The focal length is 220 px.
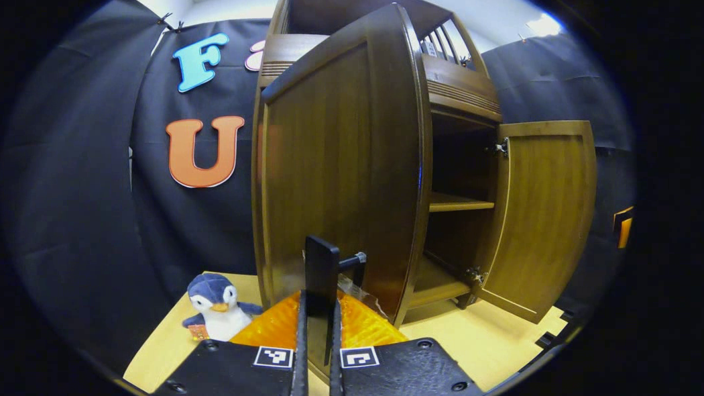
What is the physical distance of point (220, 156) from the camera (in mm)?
638

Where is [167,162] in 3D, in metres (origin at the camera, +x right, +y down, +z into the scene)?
(-0.650, -0.146, 0.548)

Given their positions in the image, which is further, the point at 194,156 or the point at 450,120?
the point at 194,156

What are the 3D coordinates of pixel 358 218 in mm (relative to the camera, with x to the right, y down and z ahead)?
(5, 18, 165)

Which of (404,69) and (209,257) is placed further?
(209,257)

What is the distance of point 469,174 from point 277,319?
58.9cm

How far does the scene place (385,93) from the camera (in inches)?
5.28

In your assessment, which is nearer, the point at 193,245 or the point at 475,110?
the point at 475,110

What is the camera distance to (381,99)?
0.14 metres

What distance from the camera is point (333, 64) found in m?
0.17

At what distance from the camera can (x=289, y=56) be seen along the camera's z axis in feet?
0.90

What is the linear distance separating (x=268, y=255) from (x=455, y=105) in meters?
0.47

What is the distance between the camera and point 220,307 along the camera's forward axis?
0.29 metres

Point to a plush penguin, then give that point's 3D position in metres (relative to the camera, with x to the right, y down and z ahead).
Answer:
(216, 299), at (-0.232, 0.208, 0.284)

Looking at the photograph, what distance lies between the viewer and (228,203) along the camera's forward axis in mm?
670

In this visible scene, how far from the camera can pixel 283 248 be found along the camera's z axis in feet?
0.91

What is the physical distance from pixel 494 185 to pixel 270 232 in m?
0.50

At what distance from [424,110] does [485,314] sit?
0.69 metres
